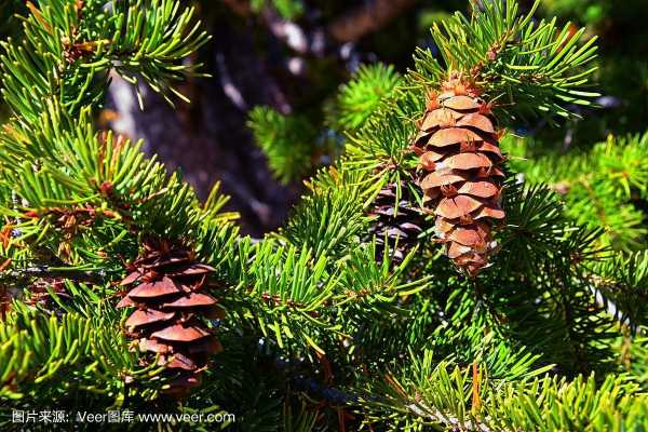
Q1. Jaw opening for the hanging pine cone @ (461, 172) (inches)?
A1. Roughly 1.0 inches

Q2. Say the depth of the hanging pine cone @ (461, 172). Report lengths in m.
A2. Roughly 0.309 metres

